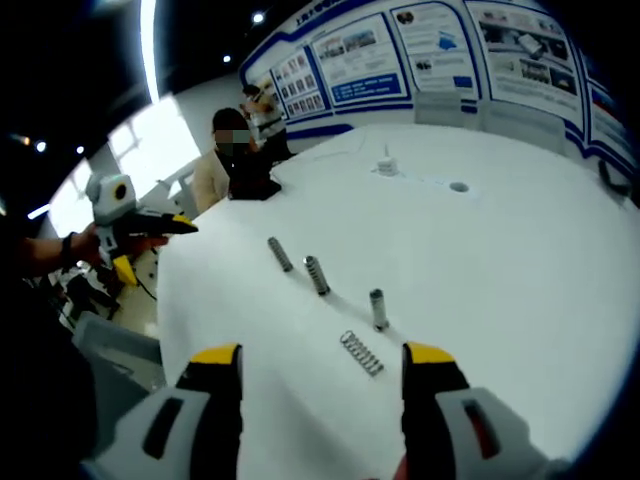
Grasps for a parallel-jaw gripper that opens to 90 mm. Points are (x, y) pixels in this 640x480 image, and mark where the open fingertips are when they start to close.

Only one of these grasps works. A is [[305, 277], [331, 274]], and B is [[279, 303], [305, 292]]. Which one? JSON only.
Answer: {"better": "A", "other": "misses"}

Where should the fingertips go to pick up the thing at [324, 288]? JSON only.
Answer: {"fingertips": [[299, 291], [336, 264]]}

